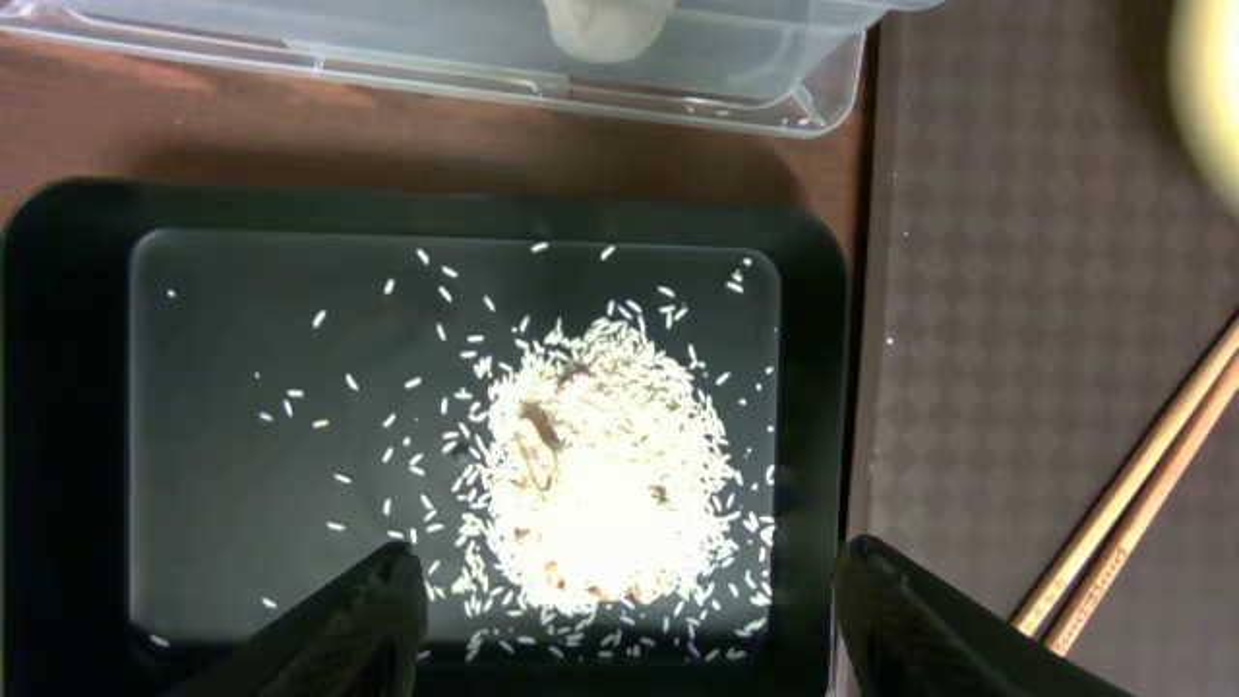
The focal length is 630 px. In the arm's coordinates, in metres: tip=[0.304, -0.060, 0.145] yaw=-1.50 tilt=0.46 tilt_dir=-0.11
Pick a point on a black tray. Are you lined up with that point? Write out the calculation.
Black tray: at (88, 279)
Spot straight below the gripper: (587, 434)
Error right in the image ≈ -0.174 m
Error up in the image ≈ 0.054 m
Image right, in the arm's axes = (cos(yaw), sin(yaw)) = (cos(-1.50), sin(-1.50)) = (0.071, -0.997)
Image up, in the arm's axes = (-sin(yaw), cos(yaw)) = (0.997, 0.071)
Move = error right · image right + error up · image up = -0.174 · (0.071, -0.997) + 0.054 · (0.997, 0.071) = (0.041, 0.177) m
Target = tip + move = (0.304, -0.060) + (0.041, 0.177) = (0.345, 0.117) m
Distance to move = √(0.041² + 0.177²) = 0.182 m
Lined up (within 0.02 m)? 0.182 ≥ 0.02, so no
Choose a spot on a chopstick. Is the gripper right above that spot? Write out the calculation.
Chopstick: at (1087, 541)
Spot straight below the gripper: (587, 434)
Error right in the image ≈ 0.208 m
Error up in the image ≈ -0.045 m
Image right, in the arm's axes = (cos(yaw), sin(yaw)) = (cos(-1.50), sin(-1.50)) = (0.071, -0.997)
Image up, in the arm's axes = (-sin(yaw), cos(yaw)) = (0.997, 0.071)
Move = error right · image right + error up · image up = 0.208 · (0.071, -0.997) + (-0.045) · (0.997, 0.071) = (-0.030, -0.211) m
Target = tip + move = (0.304, -0.060) + (-0.030, -0.211) = (0.274, -0.271) m
Distance to move = √((-0.030)² + (-0.211)²) = 0.213 m
Lined up (within 0.02 m)? 0.213 ≥ 0.02, so no
